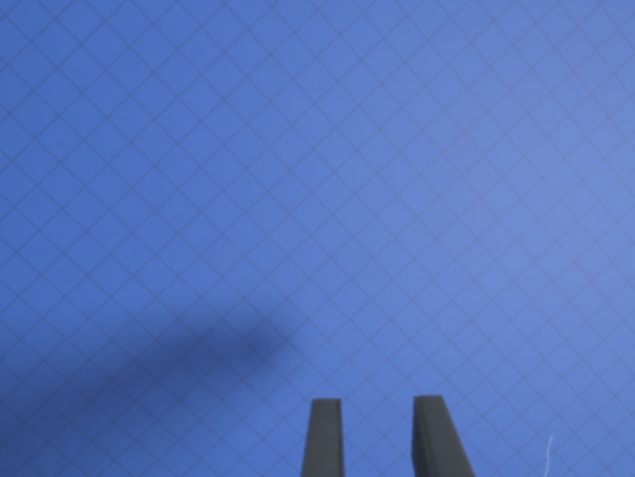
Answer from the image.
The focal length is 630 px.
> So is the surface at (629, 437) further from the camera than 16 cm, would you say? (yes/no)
Yes
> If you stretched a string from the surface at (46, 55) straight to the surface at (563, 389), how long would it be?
It comes to 18.8 cm.
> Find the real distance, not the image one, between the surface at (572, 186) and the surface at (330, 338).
Just about 9.0 cm.
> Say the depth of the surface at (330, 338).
I'd say 19.5 cm.
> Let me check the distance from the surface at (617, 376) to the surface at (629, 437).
I'd say 2.3 cm.
